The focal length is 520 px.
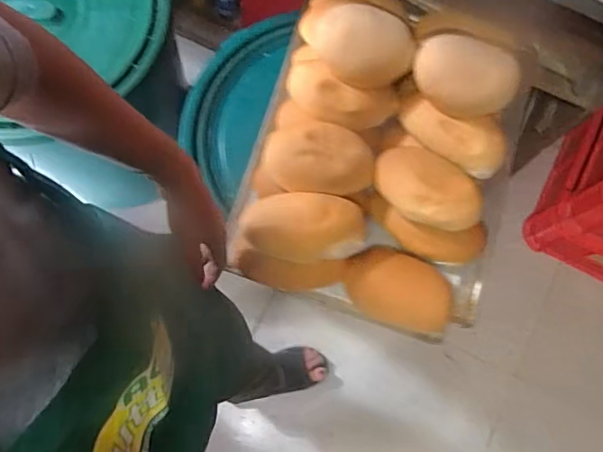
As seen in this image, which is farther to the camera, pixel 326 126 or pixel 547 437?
pixel 547 437

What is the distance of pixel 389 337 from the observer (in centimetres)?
120.2

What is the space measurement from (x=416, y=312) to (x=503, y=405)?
0.655 metres

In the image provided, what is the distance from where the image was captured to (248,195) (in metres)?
0.725

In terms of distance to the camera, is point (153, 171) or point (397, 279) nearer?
point (153, 171)

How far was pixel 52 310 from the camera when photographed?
250 mm

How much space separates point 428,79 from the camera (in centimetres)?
62.1

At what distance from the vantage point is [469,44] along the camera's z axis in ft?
2.005

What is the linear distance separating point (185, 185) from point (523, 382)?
3.292ft

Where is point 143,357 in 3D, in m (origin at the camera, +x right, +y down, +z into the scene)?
(-0.084, 0.070, 0.275)

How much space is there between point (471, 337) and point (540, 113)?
526mm

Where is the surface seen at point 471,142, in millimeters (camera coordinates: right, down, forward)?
(215, -105, 651)

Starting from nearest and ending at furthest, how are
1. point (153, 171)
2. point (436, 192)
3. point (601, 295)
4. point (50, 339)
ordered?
point (50, 339) < point (153, 171) < point (436, 192) < point (601, 295)

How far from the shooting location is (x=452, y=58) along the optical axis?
23.75 inches

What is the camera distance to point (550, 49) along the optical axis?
0.933 m

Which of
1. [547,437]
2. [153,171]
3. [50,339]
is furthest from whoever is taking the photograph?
[547,437]

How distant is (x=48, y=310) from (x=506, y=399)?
114.8 centimetres

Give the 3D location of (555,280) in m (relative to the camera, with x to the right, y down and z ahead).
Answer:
(0.617, 0.132, 1.250)

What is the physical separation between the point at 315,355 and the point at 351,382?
0.351 ft

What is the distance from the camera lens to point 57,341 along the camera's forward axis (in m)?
0.247

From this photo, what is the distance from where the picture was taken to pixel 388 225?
69.8 cm

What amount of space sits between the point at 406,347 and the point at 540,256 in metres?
0.400
